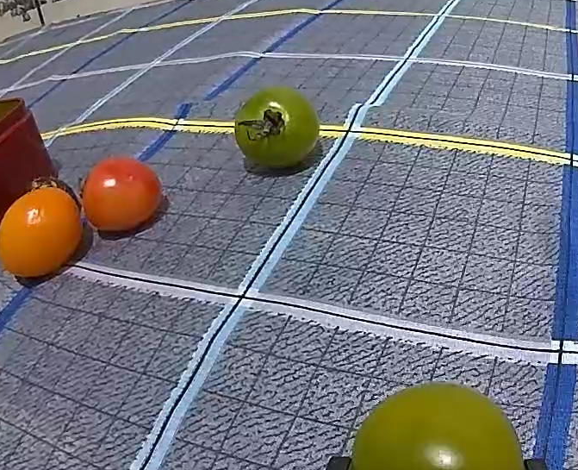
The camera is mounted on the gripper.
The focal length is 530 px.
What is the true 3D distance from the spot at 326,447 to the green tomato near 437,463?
4.6 cm
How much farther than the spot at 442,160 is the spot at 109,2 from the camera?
108.1 cm
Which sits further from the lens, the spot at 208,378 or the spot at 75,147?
the spot at 75,147
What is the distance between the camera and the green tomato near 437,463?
8.9 cm
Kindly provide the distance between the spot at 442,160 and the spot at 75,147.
22.3 cm
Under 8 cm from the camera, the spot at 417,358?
no
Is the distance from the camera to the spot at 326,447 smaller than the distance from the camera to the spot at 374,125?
yes
